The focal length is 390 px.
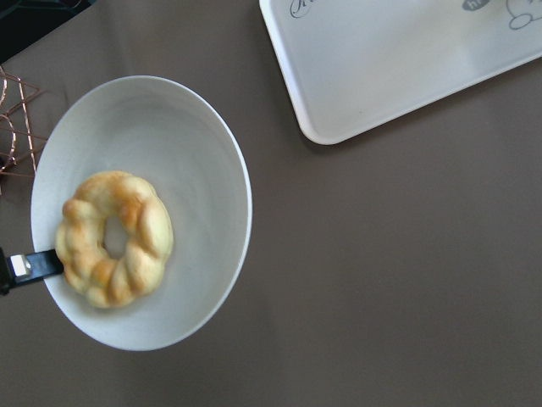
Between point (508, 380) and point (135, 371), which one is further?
point (135, 371)

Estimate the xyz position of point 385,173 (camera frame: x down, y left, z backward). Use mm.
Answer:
(-30, -117, -402)

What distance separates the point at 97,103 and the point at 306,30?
26.7 cm

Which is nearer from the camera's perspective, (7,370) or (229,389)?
(229,389)

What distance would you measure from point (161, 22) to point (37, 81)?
0.250 meters

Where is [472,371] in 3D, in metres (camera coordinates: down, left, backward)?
(0.156, -0.184, -0.359)

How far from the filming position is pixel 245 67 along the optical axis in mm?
477

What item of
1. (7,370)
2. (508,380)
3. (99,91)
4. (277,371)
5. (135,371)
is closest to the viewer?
(99,91)

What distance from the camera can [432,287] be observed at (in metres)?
0.377

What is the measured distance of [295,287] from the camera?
432mm

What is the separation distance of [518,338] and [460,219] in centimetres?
11.5

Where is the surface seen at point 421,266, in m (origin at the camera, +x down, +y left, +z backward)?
(0.063, -0.146, -0.382)

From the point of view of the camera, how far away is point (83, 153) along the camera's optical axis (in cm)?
29.5

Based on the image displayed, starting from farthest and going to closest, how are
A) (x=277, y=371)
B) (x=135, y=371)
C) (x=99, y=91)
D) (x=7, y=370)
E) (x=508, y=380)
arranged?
(x=7, y=370) > (x=135, y=371) > (x=277, y=371) > (x=508, y=380) > (x=99, y=91)

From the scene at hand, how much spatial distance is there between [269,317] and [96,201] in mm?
244

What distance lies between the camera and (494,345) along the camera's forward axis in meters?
0.354

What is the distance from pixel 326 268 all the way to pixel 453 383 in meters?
0.158

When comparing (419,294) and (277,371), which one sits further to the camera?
(277,371)

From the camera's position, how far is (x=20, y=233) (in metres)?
0.618

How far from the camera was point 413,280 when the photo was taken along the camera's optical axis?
1.261 ft

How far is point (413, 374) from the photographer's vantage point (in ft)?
1.241

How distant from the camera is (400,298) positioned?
1.273 ft

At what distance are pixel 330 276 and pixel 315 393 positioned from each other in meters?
0.124
